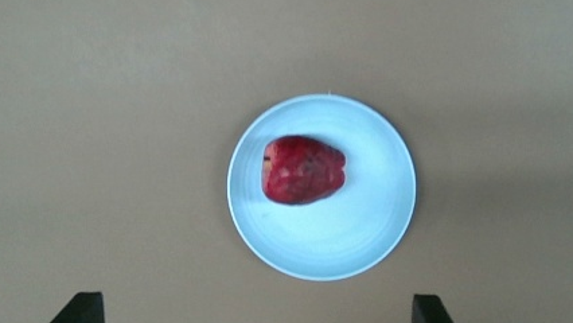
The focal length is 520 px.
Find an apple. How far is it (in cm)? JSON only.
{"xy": [301, 170], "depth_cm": 50.9}
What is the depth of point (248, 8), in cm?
55.9
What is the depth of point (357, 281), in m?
0.580
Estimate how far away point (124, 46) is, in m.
0.571
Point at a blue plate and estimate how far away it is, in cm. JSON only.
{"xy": [354, 230], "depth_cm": 56.5}
